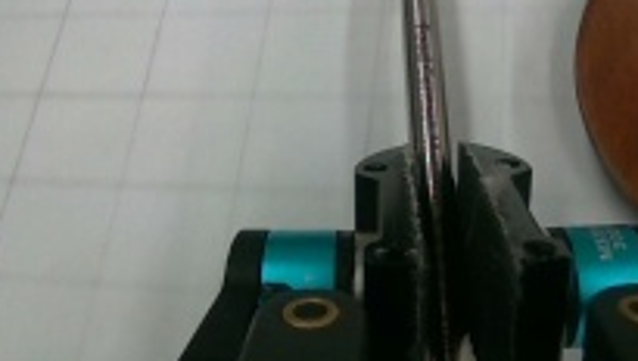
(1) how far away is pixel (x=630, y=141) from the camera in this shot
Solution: 102 mm
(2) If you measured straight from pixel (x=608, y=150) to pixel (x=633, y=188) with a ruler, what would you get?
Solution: 7 mm
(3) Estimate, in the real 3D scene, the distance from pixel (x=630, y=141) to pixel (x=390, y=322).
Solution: 54 mm
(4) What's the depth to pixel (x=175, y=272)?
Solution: 124 mm
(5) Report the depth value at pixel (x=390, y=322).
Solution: 74 mm
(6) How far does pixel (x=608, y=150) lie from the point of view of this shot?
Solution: 101 mm
